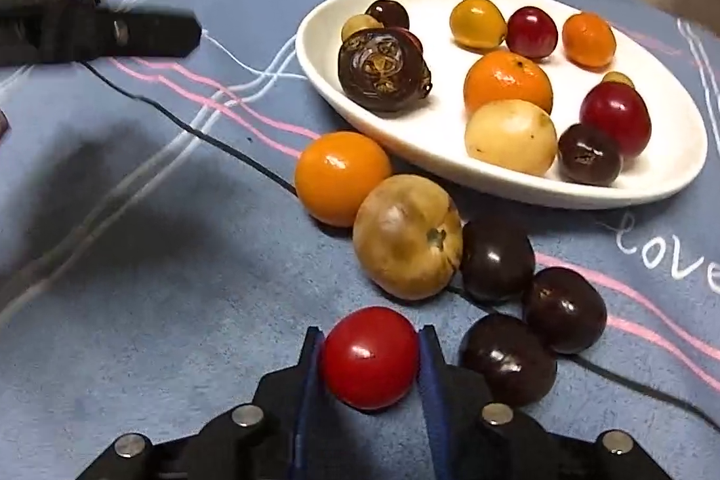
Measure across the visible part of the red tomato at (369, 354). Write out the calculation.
True size ~ 3.1 cm
Edge pixels: (369, 306), (369, 412)
Apparent size = 412 - 306 = 106 px
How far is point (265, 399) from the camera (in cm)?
8.5
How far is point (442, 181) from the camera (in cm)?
17.3
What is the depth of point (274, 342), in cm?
13.1
